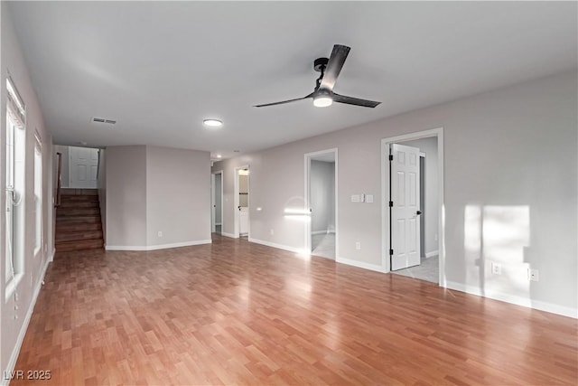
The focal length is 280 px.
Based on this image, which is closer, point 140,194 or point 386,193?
point 386,193

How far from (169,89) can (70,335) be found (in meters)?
2.56

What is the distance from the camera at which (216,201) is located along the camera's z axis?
10250mm

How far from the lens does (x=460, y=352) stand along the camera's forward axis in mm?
2164

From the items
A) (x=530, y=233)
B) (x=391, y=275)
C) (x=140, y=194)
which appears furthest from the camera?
(x=140, y=194)

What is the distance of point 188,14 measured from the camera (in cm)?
188

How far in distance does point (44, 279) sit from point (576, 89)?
272 inches

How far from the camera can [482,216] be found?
337cm

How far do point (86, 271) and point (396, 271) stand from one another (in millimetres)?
5011

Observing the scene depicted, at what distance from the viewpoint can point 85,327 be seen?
258 cm

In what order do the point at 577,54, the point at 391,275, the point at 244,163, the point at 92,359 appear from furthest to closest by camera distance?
the point at 244,163
the point at 391,275
the point at 577,54
the point at 92,359

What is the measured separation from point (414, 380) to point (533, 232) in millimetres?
2265

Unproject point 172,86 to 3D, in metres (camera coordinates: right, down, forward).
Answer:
(-1.28, -1.17, 3.08)

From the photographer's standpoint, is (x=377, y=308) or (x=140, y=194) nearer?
(x=377, y=308)

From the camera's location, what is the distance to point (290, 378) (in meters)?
1.86

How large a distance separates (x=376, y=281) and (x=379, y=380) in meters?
2.22

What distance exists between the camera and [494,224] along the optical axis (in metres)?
3.28

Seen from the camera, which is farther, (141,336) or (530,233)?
(530,233)

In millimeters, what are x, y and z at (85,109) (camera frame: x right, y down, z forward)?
(-2786, -1137, 3855)

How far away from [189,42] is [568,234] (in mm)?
3944

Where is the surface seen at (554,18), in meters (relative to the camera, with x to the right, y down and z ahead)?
(1.86, -1.22, 1.97)

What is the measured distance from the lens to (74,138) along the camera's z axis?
18.7ft

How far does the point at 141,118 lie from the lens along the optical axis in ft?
14.2
